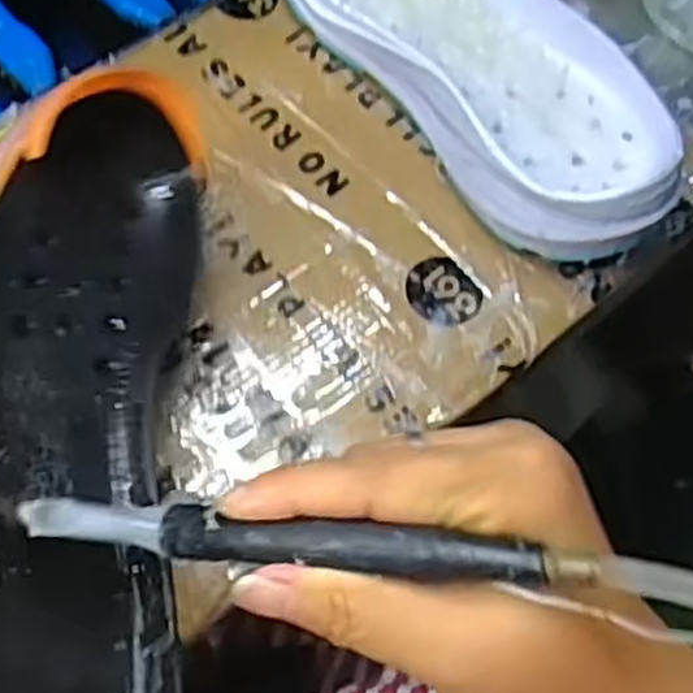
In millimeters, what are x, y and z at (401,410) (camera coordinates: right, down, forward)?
(22, 26, 400)

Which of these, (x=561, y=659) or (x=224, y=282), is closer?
(x=561, y=659)

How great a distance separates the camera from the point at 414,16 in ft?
1.50

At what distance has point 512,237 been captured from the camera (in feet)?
1.38

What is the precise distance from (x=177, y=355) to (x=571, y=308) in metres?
0.17

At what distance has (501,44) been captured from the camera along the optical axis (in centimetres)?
45.0

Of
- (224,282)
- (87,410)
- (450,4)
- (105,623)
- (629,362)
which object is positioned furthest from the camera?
(629,362)

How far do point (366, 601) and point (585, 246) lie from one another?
8.85 inches

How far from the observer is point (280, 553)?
24.0 centimetres

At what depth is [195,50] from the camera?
461 millimetres

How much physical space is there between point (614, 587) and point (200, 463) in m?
0.20

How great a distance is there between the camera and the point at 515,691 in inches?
9.15

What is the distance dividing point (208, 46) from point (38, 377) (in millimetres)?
220

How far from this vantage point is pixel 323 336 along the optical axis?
0.41 meters

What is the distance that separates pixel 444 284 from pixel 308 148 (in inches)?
3.56

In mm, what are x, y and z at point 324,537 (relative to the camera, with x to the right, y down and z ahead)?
(-6, 47, 238)

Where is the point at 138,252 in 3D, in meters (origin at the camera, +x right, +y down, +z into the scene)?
(-0.081, -0.036, 0.368)

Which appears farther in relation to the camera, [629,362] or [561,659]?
[629,362]

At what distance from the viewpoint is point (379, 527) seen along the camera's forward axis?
23.5 centimetres

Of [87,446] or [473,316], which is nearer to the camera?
[87,446]

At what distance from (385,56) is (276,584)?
0.28 metres

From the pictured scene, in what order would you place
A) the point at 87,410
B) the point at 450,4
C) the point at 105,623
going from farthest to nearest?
the point at 450,4 > the point at 87,410 > the point at 105,623

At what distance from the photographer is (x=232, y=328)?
1.341 feet
